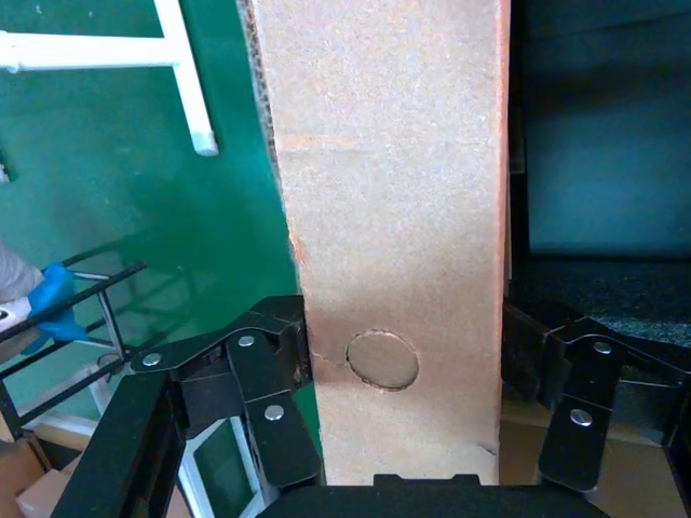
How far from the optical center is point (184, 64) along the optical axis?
1346 millimetres

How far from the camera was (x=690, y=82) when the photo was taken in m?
0.310

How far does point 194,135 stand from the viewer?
4.700 ft

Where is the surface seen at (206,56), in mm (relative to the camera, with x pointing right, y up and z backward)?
(-381, 557, -1309)

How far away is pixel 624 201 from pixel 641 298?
0.082 meters

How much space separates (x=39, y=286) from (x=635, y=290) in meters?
1.646

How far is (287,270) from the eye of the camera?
4.936 ft

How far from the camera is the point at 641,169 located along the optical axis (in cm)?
34.0

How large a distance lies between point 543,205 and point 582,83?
9.5 cm

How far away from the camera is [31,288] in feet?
4.807

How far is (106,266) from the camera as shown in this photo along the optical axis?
1.922 m

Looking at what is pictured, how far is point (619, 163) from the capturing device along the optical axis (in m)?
0.345

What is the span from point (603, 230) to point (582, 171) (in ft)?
0.167

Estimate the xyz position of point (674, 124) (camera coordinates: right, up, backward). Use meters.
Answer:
(0.232, 0.095, -0.322)

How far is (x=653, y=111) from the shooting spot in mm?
325

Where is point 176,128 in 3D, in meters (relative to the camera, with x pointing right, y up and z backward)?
(-0.518, 0.399, -1.464)

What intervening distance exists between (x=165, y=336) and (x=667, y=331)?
6.342 ft
